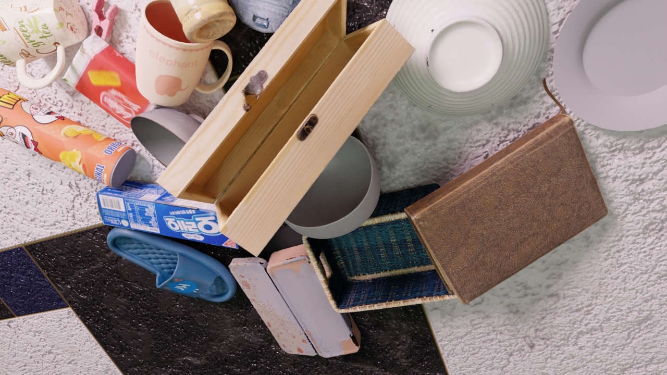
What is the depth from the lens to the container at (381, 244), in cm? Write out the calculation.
Edges: (438, 185), (335, 309)
Physical span parallel to the image plane ~ 22.0 cm
Span in pixels = sqrt((438 - 335)**2 + (309 - 185)**2) = 161 px
Focal length ~ 480 px
Depth = focal length * physical span / span in pixels = 480 * 22.0 / 161 = 65.6 cm
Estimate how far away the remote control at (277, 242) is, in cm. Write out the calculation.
Edges: (291, 228), (266, 260)
Physical span parallel to the image plane ~ 6.1 cm
Span in pixels = sqrt((291 - 266)**2 + (260 - 228)**2) = 41 px
Depth = focal length * physical span / span in pixels = 480 * 6.1 / 41 = 71.4 cm
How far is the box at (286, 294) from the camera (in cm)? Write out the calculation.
Edges: (231, 261), (358, 350)
Physical span parallel to the image plane ~ 24.7 cm
Span in pixels = sqrt((358 - 231)**2 + (350 - 261)**2) = 155 px
Depth = focal length * physical span / span in pixels = 480 * 24.7 / 155 = 76.5 cm
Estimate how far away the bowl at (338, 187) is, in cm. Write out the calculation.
Edges: (364, 144), (296, 232)
Physical span parallel to the image plane ~ 13.9 cm
Span in pixels = sqrt((364 - 296)**2 + (232 - 144)**2) = 111 px
Depth = focal length * physical span / span in pixels = 480 * 13.9 / 111 = 60.1 cm
